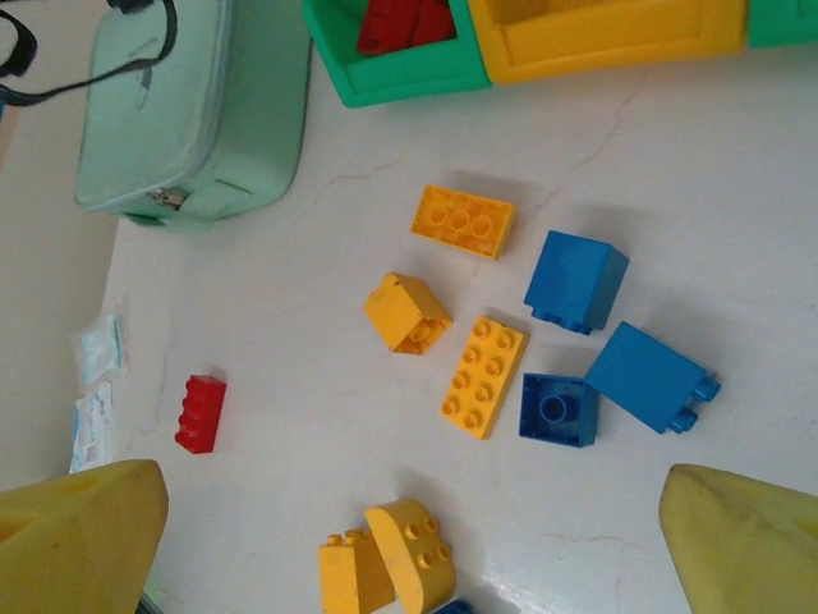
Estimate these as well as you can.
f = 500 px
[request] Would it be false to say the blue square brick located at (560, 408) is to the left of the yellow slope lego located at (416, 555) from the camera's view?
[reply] yes
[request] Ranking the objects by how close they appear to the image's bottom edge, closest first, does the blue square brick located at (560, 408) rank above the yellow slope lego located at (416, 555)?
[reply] no
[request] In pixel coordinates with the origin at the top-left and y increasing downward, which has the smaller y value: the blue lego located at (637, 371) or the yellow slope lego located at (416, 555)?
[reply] the blue lego
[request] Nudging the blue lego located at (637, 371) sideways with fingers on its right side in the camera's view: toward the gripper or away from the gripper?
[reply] toward the gripper
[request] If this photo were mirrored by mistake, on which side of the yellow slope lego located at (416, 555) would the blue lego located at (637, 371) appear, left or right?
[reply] left
